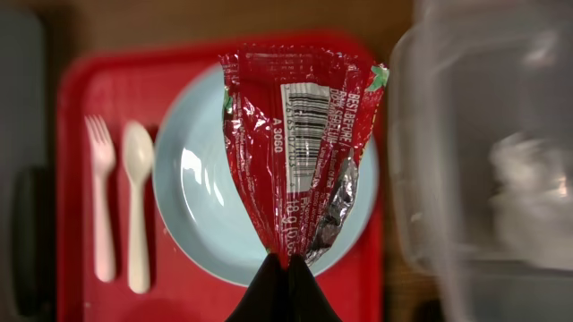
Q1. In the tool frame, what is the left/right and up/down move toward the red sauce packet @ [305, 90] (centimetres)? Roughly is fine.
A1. Move the gripper 1 cm to the right and 5 cm up.

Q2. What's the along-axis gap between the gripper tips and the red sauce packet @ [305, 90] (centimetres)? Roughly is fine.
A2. 3 cm from the fingertips.

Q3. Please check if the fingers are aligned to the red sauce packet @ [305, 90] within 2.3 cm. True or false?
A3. false

